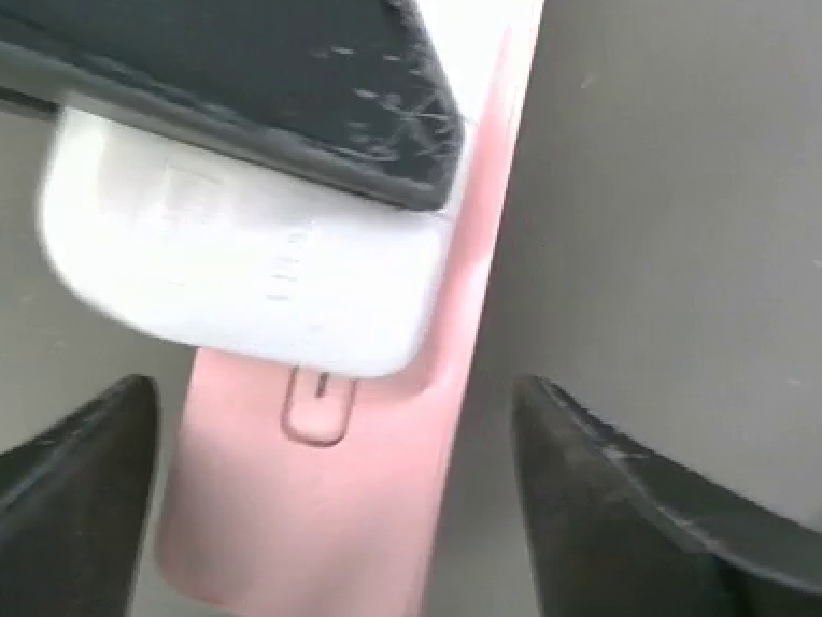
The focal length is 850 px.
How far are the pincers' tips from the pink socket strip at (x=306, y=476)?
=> 0.9 inches.
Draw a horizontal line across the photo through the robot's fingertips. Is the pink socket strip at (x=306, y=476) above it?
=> No.
